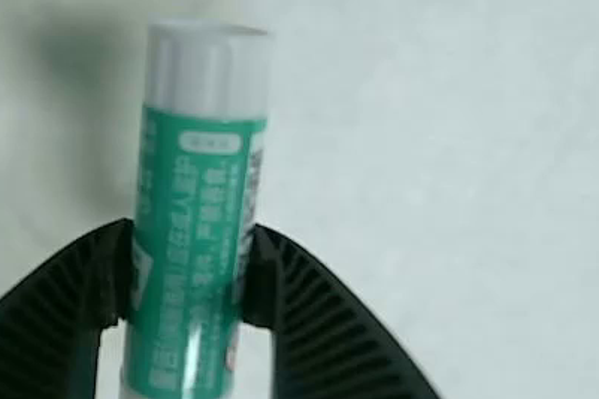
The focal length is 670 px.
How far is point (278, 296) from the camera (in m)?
0.11
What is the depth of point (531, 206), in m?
0.17
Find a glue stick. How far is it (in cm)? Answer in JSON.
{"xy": [206, 69], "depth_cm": 11.4}
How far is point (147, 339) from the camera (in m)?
0.13
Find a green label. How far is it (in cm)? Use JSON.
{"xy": [200, 163], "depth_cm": 11.8}
